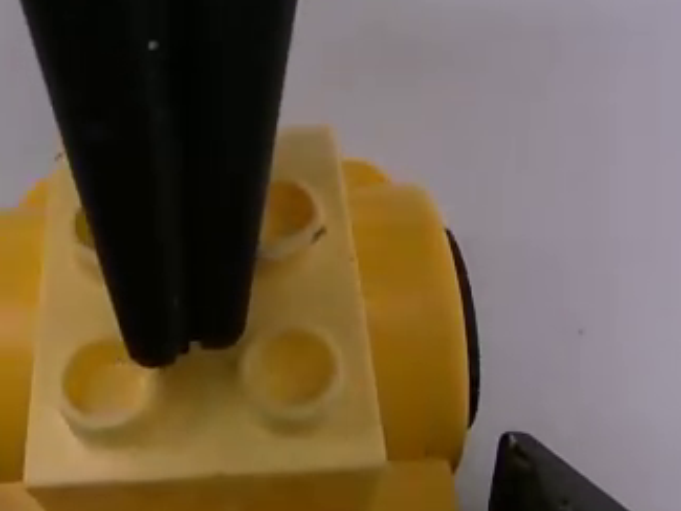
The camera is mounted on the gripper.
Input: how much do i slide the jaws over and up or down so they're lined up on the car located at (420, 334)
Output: Needs 19 millimeters right and 22 millimeters up to point at the car located at (420, 334).
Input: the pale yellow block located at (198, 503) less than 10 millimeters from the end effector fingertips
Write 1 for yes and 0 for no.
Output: 0
